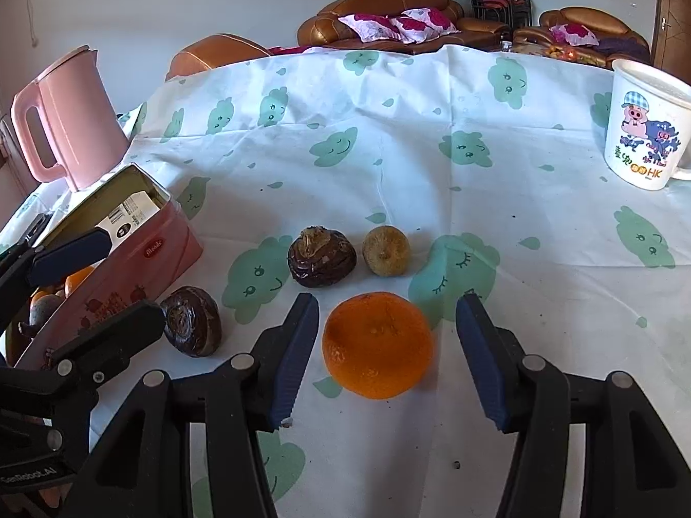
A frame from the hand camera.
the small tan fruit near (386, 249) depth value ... 166 millimetres
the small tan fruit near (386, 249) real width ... 26 millimetres
